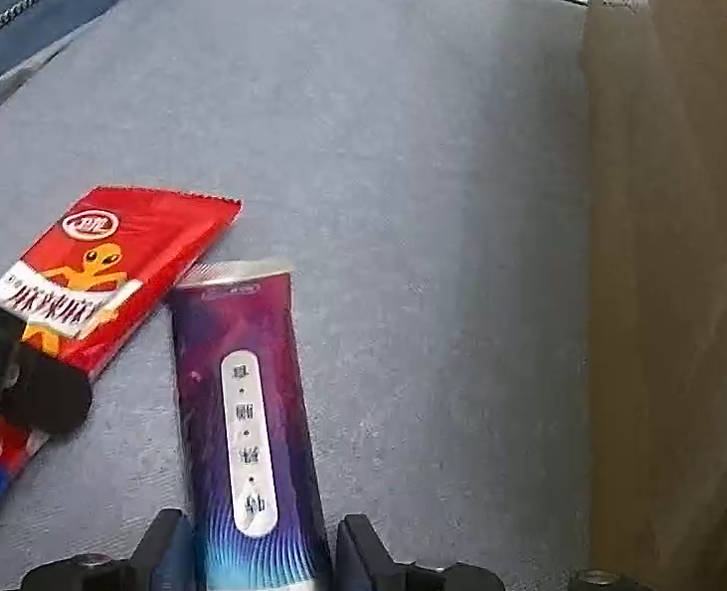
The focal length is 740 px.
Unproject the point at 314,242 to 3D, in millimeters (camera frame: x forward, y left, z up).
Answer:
(248, 16, 18)

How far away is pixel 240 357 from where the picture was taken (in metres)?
0.197

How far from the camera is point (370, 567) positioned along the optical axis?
0.105 metres

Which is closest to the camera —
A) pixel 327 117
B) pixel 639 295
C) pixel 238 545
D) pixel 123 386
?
pixel 238 545

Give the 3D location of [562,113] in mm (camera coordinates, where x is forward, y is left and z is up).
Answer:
(314, -89, 80)

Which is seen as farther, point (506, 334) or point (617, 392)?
point (506, 334)

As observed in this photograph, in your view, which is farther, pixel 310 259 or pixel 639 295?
pixel 310 259

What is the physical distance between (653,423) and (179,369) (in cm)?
12.6

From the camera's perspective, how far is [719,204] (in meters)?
0.107

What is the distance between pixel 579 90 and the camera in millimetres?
331

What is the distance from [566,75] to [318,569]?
0.923 feet

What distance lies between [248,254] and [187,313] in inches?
1.46

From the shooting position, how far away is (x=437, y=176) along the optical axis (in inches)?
10.89

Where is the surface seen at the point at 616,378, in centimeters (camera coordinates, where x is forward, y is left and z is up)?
(17.4, -6.2, -1.9)

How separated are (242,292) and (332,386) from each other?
0.042 metres

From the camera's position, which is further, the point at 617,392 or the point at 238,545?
the point at 617,392

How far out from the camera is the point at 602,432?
0.180 metres

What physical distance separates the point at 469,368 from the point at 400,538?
5.9 centimetres

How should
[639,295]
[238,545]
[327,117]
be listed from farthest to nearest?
[327,117]
[639,295]
[238,545]

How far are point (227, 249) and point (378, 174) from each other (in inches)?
2.64

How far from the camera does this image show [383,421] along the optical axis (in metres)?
0.195

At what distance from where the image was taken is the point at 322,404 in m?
0.198

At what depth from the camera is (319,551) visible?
13.8cm
